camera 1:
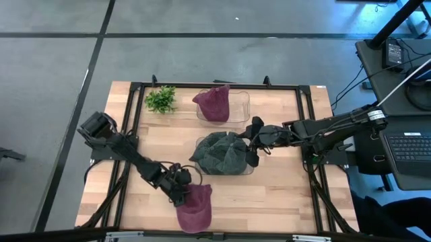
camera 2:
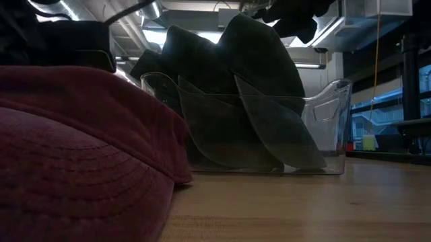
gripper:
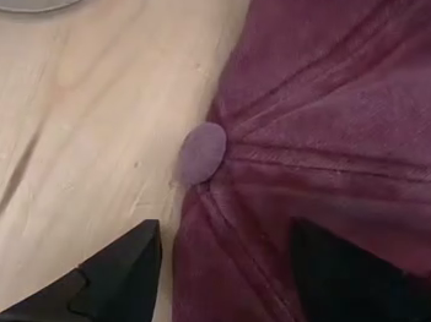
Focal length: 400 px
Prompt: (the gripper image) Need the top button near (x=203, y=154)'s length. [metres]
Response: 0.020 metres

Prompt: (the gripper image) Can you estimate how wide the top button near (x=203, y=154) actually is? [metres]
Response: 0.011 metres

